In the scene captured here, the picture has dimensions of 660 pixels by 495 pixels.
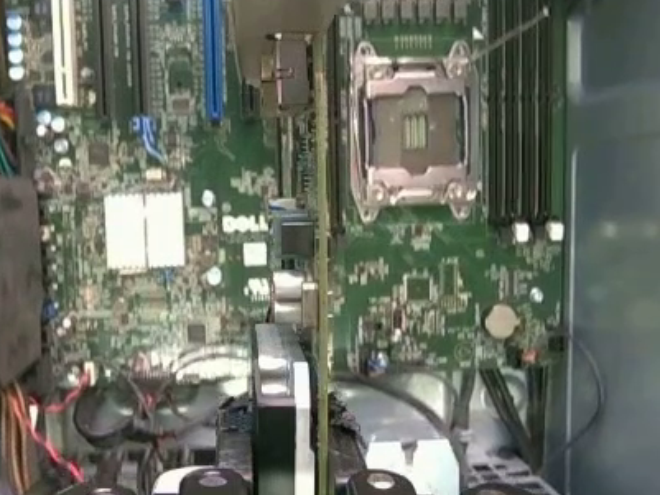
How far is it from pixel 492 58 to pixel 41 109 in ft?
0.852

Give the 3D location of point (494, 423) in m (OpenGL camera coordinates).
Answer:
(0.104, -0.113, -0.431)

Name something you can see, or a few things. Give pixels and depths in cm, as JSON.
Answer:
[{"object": "processor socket", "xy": [410, 135], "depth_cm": 38.1}, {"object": "gpu", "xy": [287, 397], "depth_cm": 13.1}]

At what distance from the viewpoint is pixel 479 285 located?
401mm

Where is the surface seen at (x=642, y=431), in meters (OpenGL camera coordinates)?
(0.153, -0.091, -0.339)

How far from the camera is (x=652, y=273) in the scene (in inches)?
12.91

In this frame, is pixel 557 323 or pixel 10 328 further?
pixel 557 323

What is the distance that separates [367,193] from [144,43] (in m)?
0.153

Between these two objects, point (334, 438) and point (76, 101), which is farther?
point (76, 101)

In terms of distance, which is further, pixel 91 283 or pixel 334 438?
pixel 91 283

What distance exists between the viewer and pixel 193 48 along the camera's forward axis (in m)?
0.357

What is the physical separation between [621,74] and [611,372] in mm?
157

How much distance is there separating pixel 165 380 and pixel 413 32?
24.7 cm

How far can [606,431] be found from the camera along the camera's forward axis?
0.374 m

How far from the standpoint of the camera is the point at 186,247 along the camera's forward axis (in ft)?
1.206

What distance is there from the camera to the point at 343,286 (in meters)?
0.387

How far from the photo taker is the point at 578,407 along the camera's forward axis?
15.74 inches

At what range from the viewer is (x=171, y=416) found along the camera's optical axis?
373 mm
